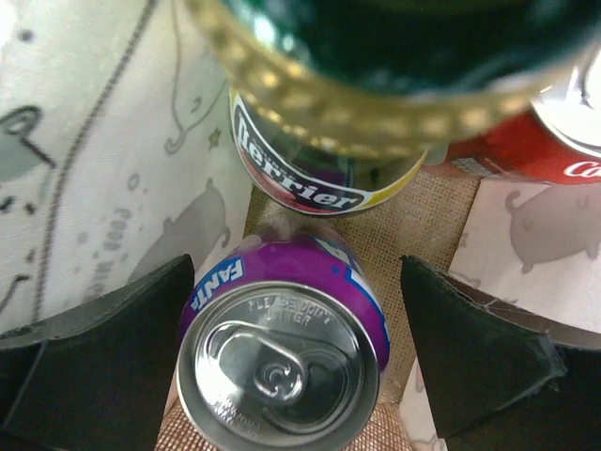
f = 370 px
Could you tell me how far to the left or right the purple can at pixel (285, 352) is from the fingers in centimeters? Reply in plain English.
My estimate is 0.2 centimeters left.
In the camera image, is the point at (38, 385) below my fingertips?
Yes.
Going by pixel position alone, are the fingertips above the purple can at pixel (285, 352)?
Yes.
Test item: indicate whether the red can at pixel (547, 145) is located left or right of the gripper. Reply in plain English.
The red can at pixel (547, 145)? right.
